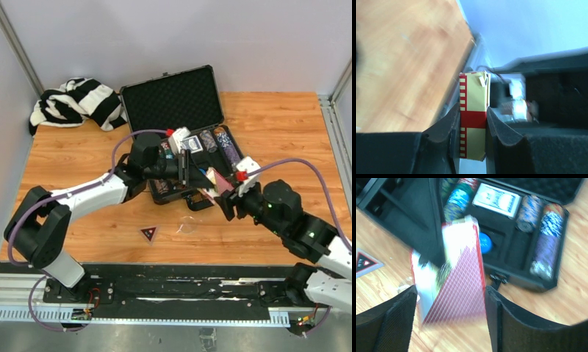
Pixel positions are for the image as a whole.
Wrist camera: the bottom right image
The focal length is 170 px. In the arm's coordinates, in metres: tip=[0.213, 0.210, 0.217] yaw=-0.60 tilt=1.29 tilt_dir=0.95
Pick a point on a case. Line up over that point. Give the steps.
Case: at (514, 253)
Where the gripper would land: (451, 292)
Offset right in the image ≈ 0.136 m
Offset up in the image ≈ 0.134 m
Image right, in the arm's axes = (cos(yaw), sin(yaw)) = (cos(-0.60), sin(-0.60)) = (0.825, -0.565)
Image up, in the arm's axes = (-sin(yaw), cos(yaw)) = (0.565, 0.825)
Move = offset right * image right + offset up * image up = 0.136 * (0.825, -0.565) + 0.134 * (0.565, 0.825) = (0.188, 0.034) m
Goal = tip + move = (0.213, 0.210) + (0.188, 0.034) = (0.401, 0.244) m
Distance to move = sqrt(0.188^2 + 0.034^2) = 0.191 m
Already lined up (within 0.02 m)? 0.191 >= 0.02, so no
